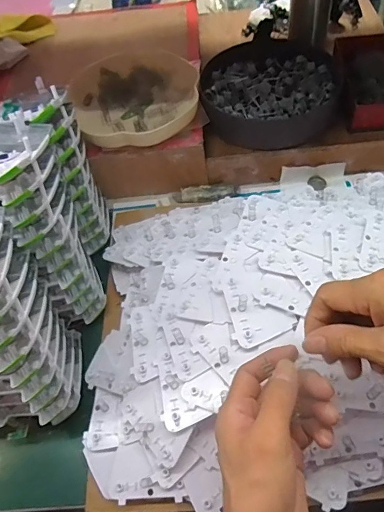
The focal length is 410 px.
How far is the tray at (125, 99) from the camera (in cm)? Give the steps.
Edge pixels: (69, 98), (198, 98)
Physical span ≈ 19.9 cm
Span in pixels = 198 − 69 = 129 px
Depth = focal length × physical span ÷ span in pixels = 410 × 19.9 ÷ 129 = 63.2 cm
